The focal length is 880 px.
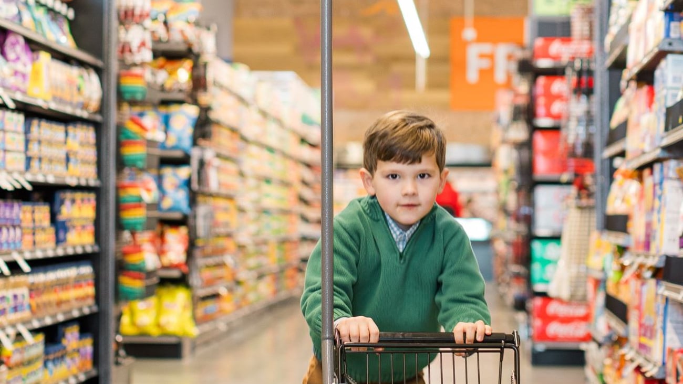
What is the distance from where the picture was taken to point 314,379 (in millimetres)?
2248

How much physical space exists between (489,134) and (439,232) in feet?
49.7

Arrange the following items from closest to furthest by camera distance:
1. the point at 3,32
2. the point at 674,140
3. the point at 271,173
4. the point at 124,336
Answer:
the point at 674,140 < the point at 3,32 < the point at 124,336 < the point at 271,173

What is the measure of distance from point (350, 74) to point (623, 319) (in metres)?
11.2

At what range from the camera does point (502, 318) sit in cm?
1009

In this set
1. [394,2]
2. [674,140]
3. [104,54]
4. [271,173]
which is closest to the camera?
[674,140]

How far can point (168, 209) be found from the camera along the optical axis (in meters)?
7.14

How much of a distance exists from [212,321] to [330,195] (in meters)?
6.54

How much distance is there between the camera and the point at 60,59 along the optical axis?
5234 mm

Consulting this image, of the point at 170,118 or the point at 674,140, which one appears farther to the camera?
the point at 170,118

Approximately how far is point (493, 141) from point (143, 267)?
10.1 meters

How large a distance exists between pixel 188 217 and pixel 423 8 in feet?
27.2

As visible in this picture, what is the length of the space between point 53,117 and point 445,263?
12.0ft

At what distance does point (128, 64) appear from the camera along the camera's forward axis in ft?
19.8

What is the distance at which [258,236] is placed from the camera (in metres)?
10.6

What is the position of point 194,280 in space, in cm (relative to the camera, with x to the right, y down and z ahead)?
(-123, 74, 732)

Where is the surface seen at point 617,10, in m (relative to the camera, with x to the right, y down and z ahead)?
(1.53, -1.01, 4.86)

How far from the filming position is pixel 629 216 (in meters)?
3.98

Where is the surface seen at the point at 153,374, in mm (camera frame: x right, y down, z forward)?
(-1359, 1318, 6324)

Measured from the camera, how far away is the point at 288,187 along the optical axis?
41.7ft

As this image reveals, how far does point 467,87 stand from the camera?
11711mm

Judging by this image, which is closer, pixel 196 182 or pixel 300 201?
pixel 196 182

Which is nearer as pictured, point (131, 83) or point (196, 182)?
point (131, 83)
